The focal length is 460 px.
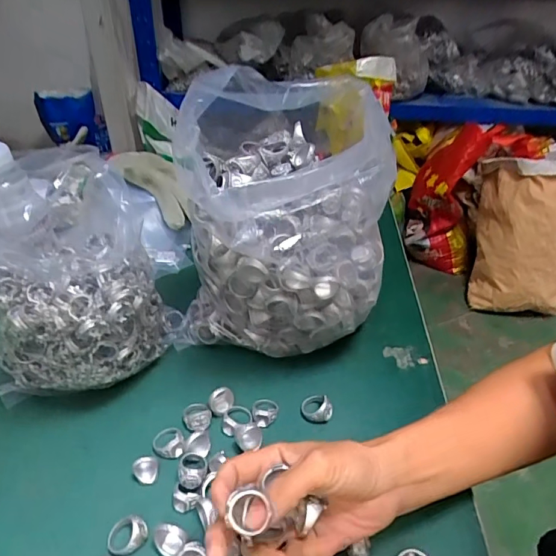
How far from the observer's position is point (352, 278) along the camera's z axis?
42.2cm

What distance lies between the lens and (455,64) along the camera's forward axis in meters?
1.733

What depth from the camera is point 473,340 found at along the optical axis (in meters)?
1.557

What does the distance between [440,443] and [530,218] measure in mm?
1369

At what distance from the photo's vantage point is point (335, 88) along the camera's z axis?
454mm

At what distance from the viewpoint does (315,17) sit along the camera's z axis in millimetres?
1516

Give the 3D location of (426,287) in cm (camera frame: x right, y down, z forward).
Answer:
(58.3, 3.7, 181.0)

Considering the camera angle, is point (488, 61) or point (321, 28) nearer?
point (321, 28)

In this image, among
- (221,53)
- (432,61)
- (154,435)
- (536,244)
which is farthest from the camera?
(221,53)

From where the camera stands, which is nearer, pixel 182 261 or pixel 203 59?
pixel 182 261

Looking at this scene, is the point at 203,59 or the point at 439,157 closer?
the point at 439,157

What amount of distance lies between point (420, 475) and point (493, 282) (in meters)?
1.444

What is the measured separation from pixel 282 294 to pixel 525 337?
55.97 inches

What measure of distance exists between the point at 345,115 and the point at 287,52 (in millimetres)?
1548

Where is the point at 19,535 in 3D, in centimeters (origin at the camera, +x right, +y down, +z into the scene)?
(-19.7, 19.6, 35.1)

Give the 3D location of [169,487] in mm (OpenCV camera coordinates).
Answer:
(-88, 172, 377)

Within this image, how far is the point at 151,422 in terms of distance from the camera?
1.419ft

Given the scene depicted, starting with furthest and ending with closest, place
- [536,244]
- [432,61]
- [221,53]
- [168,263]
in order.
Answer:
[221,53] > [432,61] > [536,244] > [168,263]

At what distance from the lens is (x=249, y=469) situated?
0.974ft

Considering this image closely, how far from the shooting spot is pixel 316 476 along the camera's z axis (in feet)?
0.900

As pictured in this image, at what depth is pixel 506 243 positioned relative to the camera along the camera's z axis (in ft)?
5.111

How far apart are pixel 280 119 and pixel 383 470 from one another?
0.336m

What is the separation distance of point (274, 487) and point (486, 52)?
1960mm
